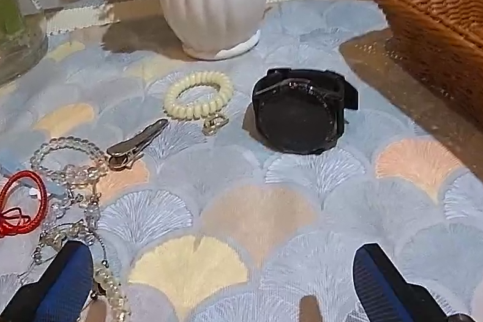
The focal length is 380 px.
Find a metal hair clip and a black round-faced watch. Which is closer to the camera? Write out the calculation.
Metal hair clip: pixel (135, 139), depth ≈ 26.0 cm
Black round-faced watch: pixel (297, 117), depth ≈ 21.3 cm
Compare the depths: 21.3 < 26.0
Closer: black round-faced watch
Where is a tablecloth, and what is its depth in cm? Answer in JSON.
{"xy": [288, 228], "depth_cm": 18.5}
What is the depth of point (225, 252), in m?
0.180
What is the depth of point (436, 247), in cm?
15.9
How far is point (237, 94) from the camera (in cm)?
28.2
